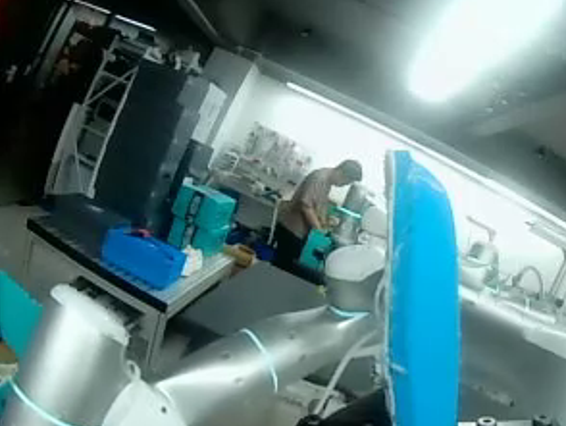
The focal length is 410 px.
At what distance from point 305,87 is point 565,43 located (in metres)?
3.275

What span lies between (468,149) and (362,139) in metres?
1.285

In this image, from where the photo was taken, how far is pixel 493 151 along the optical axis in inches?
167.31

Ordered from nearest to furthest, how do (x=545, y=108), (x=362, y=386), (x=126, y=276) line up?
(x=362, y=386)
(x=126, y=276)
(x=545, y=108)

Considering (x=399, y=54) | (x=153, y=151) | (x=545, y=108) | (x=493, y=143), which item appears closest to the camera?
(x=153, y=151)

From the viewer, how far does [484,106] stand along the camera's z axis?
3.593 metres

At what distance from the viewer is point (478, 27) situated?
1.838m

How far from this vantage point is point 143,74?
171.9cm

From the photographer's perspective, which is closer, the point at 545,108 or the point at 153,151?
the point at 153,151

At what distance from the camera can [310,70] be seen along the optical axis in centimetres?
468.1

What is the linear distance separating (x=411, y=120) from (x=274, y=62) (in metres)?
1.816

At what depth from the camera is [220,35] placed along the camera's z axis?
4759mm

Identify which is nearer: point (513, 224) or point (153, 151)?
point (153, 151)

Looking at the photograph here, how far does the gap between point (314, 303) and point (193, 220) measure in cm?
72.7

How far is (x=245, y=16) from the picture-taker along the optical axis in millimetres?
4513

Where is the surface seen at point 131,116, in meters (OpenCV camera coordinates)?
(-0.714, -0.418, 1.725)

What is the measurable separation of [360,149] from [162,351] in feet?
12.875

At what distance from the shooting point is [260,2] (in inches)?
161.97

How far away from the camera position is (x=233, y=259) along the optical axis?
223.2 cm

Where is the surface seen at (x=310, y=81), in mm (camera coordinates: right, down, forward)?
(262, -1552, 4723)

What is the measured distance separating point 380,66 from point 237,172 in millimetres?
2094

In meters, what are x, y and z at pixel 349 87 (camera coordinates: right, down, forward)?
(0.714, -1.466, 4.595)

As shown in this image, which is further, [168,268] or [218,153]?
[218,153]
